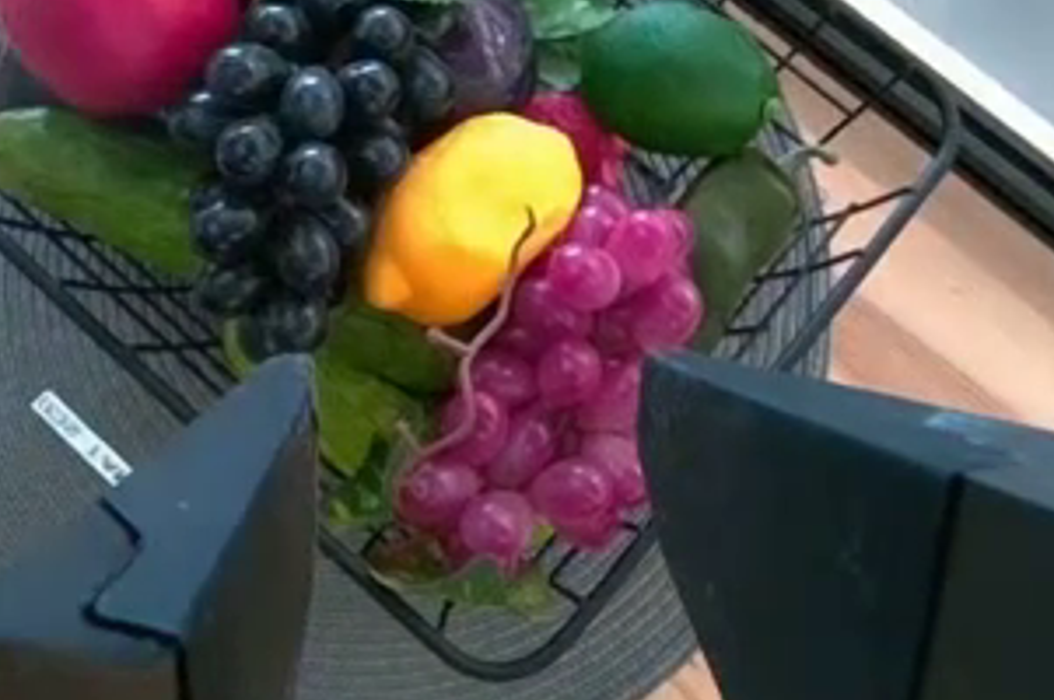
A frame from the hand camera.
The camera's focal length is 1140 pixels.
Operator: Would sliding the cucumber a little leftward in the image bring it nearer to the green fruit seen at (681,82)?
Robot: No.
Operator: A person stands in front of the camera, facing it. Which of their hands, left or right, is nearer to the cucumber?
Robot: Right.
Operator: If the green fruit seen at (681,82) stays put and the lemon is nudged so they separate, which way is the lemon nudged, right or left, as the camera sees it?
Robot: Left.
Operator: If this photo were turned upside down, which would then appear higher in it: the green fruit seen at (681,82) or the lemon?
Robot: The lemon.
